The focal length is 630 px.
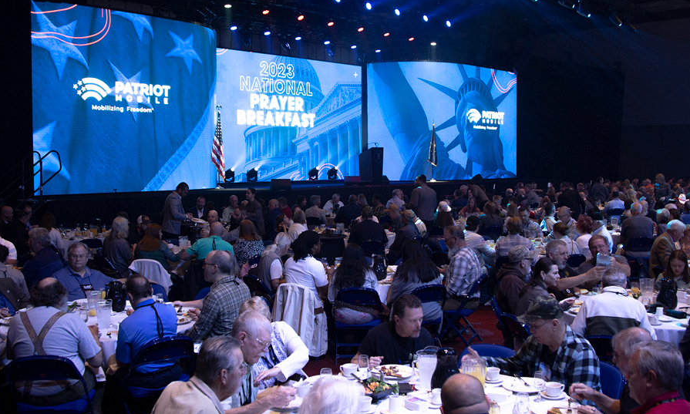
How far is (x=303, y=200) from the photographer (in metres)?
13.5

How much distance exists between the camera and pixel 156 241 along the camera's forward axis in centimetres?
715

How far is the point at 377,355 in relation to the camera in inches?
154

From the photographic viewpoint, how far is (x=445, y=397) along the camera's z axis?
216 cm

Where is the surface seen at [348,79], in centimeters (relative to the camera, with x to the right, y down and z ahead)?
(11, -409, 2038)

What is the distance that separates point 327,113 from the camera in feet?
65.2

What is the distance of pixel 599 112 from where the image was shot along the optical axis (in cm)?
2506

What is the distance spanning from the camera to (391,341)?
3.90 metres

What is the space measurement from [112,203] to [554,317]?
1132 centimetres

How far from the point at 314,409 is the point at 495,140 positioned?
69.4ft

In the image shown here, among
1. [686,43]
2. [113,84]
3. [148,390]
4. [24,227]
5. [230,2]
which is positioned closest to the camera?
[148,390]

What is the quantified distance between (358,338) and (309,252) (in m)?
0.98

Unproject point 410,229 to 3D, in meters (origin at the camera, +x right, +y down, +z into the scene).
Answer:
(0.92, 0.31, 8.78)

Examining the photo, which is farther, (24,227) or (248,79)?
(248,79)

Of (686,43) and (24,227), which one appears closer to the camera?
(24,227)

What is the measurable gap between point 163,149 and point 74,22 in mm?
3239

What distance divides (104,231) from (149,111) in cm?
451

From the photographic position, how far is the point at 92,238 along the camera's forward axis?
373 inches

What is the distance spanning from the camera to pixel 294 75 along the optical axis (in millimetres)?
18961

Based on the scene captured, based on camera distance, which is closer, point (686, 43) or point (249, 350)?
point (249, 350)

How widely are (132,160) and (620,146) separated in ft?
65.1

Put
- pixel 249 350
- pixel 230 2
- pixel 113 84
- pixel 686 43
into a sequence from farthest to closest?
1. pixel 686 43
2. pixel 230 2
3. pixel 113 84
4. pixel 249 350

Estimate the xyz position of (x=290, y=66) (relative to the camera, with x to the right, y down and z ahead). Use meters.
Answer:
(-1.60, -4.13, 18.83)
